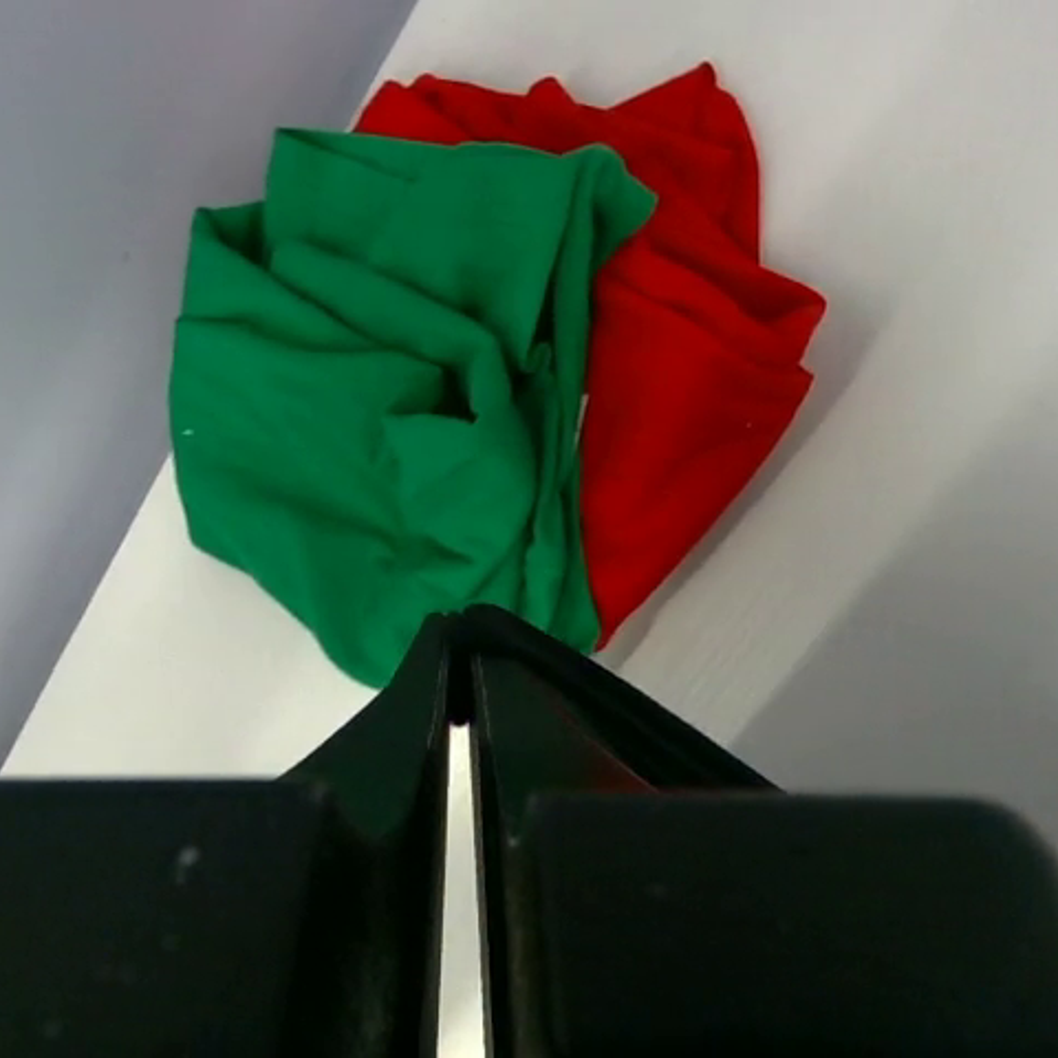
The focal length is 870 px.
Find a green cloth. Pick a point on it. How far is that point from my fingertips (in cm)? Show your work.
Where the fingertips would meet: pixel (456, 640), depth ≈ 14.9 cm
Green cloth: pixel (382, 329), depth ≈ 33.2 cm
Ahead = object depth - fingertip depth = 33.2 - 14.9 = 18.3 cm
Right of the fingertips ≈ -3.2 cm
Down from the fingertips ≈ -9.6 cm
Straight-line distance = √(ahead² + right² + down²) = √(18.3² + (-3.2)² + (-9.6)²) = 20.9 cm
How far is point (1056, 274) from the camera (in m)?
0.296
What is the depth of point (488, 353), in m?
0.295
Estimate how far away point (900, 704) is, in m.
0.319
